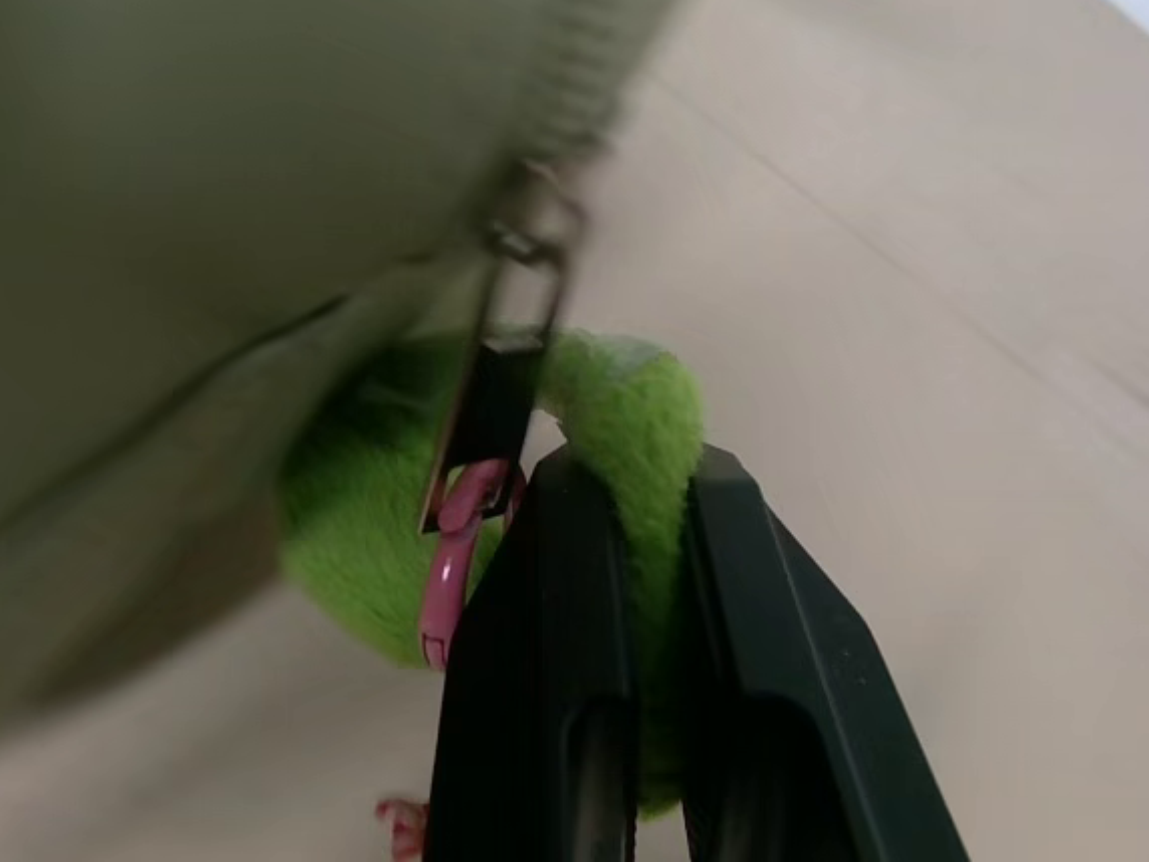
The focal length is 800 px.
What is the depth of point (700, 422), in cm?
7.9
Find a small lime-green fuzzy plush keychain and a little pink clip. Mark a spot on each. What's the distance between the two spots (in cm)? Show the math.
Small lime-green fuzzy plush keychain: pixel (623, 400), depth ~ 7.6 cm
Little pink clip: pixel (485, 479), depth ~ 9.4 cm
Difference across the image ~ 1.8 cm
Depth difference = 9.4 - 7.6 = 1.8 cm
Total distance = sqrt(difference across the image**2 + depth difference**2) = sqrt(1.8**2 + 1.8**2) = 2.5 cm
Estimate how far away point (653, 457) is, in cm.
7.3
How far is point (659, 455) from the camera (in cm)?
7.4
